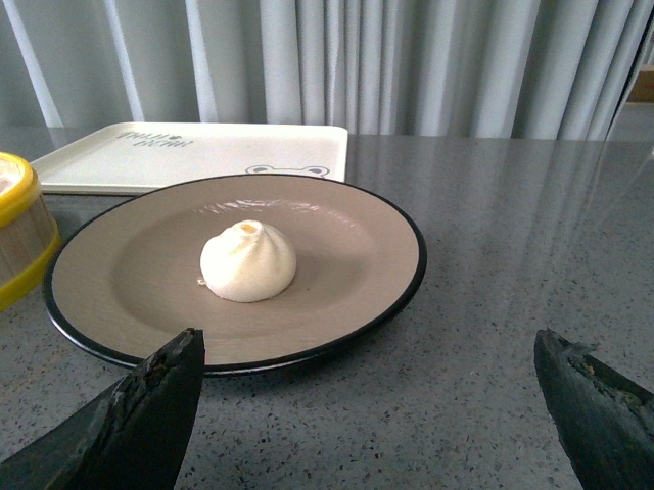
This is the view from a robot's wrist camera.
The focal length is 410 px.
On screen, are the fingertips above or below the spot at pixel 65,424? above
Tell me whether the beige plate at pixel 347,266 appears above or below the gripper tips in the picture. above
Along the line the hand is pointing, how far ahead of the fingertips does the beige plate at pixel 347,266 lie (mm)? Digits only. 151
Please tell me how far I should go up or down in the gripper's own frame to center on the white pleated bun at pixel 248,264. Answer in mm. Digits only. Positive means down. 52
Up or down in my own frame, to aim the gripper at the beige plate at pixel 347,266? down
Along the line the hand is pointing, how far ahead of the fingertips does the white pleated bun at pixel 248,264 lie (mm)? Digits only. 117
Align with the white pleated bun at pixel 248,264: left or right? left
